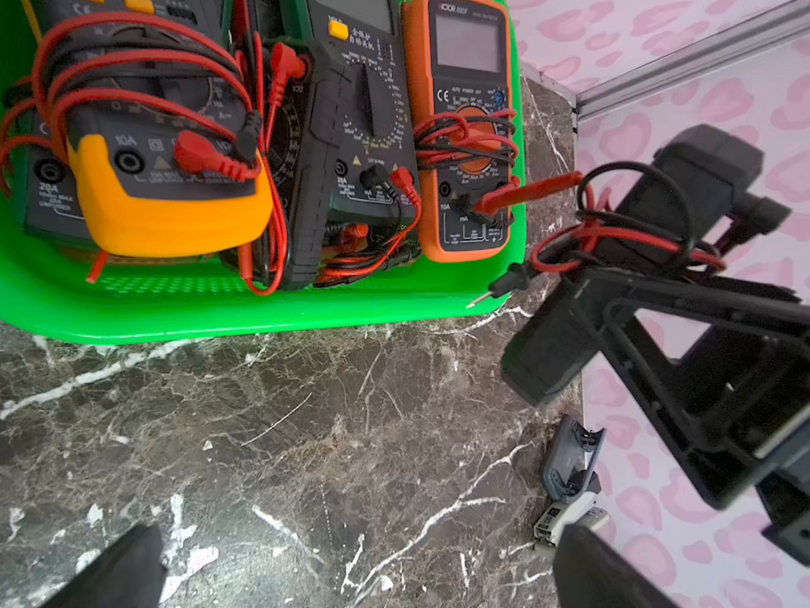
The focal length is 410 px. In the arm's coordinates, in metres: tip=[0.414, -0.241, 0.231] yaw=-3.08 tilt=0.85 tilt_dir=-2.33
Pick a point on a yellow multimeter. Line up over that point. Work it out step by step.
Yellow multimeter: at (162, 211)
Going straight down, the gripper lands at: (139, 420)
Error right in the image ≈ -0.028 m (measured parallel to the ground, though from here the point appears right of the landing spot)
Error up in the image ≈ 0.085 m
Image right, in the arm's axes = (cos(yaw), sin(yaw)) = (cos(-3.08), sin(-3.08)) = (-0.998, -0.062)
Image up, in the arm's axes = (-sin(yaw), cos(yaw)) = (0.062, -0.998)
Move = error right × image right + error up × image up = -0.028 × (-0.998, -0.062) + 0.085 × (0.062, -0.998) = (0.033, -0.083) m
New position = tip + move = (0.414, -0.241) + (0.033, -0.083) = (0.447, -0.324) m
Distance to move = √(0.033² + (-0.083)²) = 0.089 m
Lined up to begin with (within 0.02 m)? 0.089 ≥ 0.02, so no
